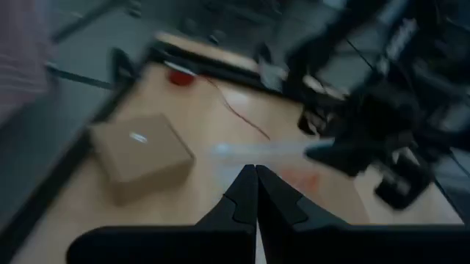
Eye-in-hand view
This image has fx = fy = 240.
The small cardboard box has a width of 0.103 m.
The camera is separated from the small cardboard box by 0.308 m.
